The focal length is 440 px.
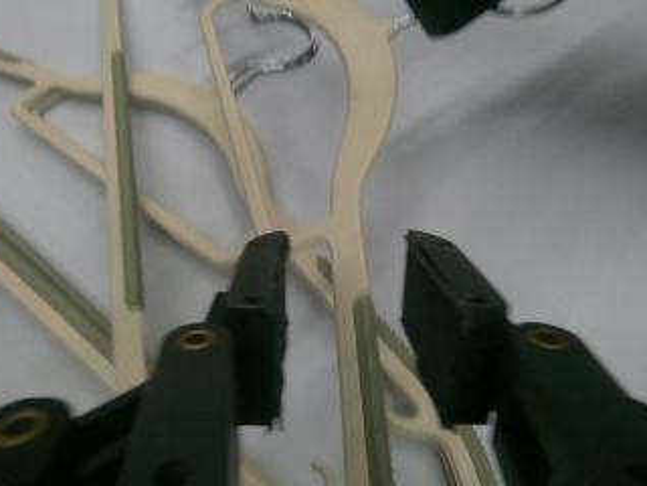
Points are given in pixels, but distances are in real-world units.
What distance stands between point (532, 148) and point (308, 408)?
0.165 metres

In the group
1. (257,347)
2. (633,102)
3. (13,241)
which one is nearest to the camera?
(257,347)

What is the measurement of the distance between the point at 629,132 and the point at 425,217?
12.2cm

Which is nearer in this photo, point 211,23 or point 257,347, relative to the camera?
point 257,347

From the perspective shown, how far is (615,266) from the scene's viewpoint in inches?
7.56

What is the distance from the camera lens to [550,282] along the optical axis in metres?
0.187

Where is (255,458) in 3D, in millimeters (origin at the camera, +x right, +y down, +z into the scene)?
(-24, 74, 149)

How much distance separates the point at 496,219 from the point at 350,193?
102 mm

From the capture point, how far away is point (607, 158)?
22.1 cm

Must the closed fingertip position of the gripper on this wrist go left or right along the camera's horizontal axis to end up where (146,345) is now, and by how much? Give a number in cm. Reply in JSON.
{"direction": "left", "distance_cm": 7.2}

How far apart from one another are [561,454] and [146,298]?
0.160 m

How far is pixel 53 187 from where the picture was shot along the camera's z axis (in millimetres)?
199

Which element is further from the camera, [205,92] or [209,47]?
[209,47]

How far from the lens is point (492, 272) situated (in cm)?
18.8

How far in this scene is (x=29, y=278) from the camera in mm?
175

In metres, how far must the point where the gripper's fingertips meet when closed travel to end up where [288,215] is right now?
0.089

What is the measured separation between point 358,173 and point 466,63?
159 millimetres

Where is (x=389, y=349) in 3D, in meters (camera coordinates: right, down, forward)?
(0.025, 0.040, 0.167)

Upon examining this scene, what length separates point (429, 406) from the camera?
15.7cm

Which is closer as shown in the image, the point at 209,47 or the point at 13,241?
the point at 13,241

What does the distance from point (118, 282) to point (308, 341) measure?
0.081m

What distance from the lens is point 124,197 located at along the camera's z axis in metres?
0.195

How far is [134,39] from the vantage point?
250 mm

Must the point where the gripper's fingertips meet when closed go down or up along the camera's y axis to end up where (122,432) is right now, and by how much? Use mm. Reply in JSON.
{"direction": "down", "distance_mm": 21}

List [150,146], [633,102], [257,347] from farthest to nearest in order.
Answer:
[633,102], [150,146], [257,347]

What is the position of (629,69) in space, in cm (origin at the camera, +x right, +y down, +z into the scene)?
(17.1, -9.7, 25.3)

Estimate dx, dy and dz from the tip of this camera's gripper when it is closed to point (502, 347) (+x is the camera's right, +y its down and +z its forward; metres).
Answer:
(0.024, 0.010, -0.042)
